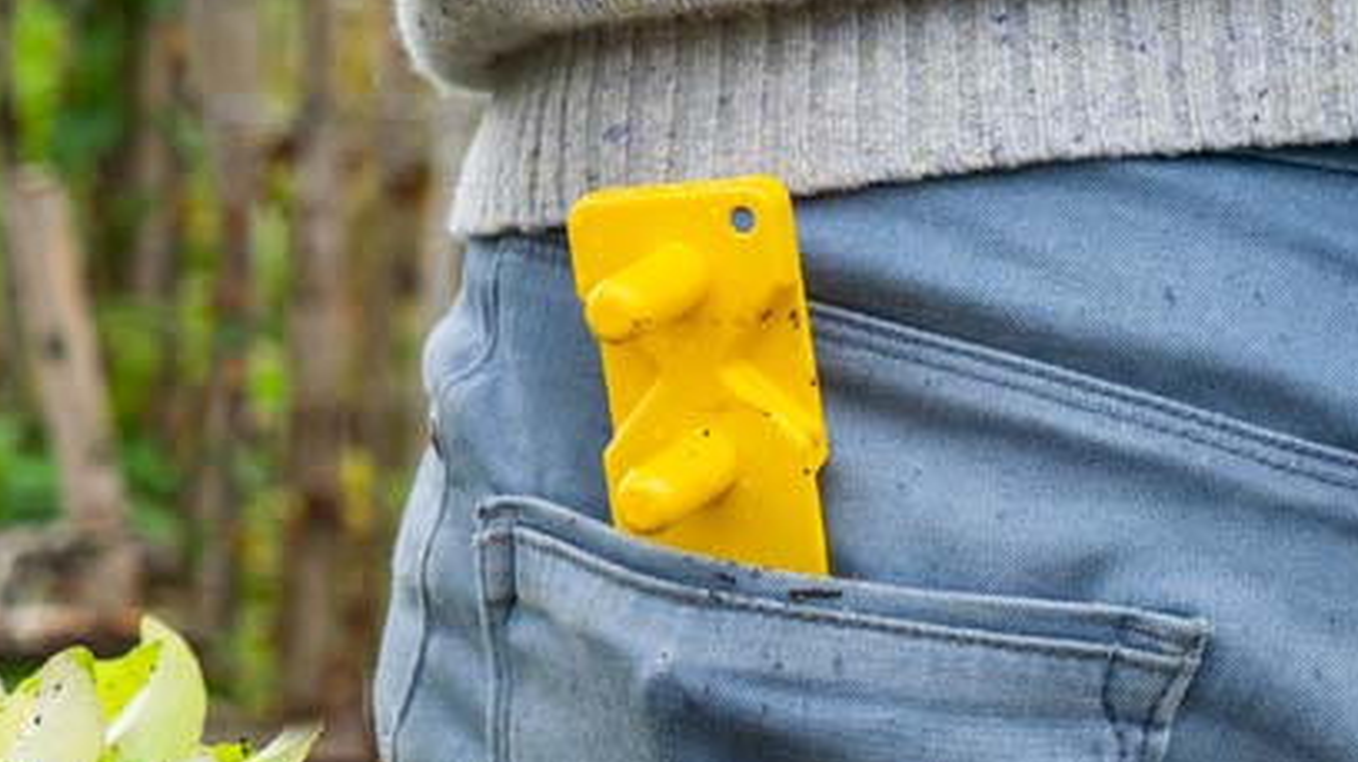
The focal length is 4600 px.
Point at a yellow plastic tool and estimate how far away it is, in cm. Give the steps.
Pixel: (707, 367)
Edges: (667, 184), (750, 560)
Size in pixels = √((750 − 667)² + (560 − 184)²) = 385 px
Physical size ≈ 7.8 cm
Depth = focal length × physical size ÷ size in pixels = 4600 × 7.8 ÷ 385 = 93.2 cm
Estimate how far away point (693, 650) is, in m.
0.916
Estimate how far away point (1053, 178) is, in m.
0.923
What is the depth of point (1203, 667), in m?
0.905
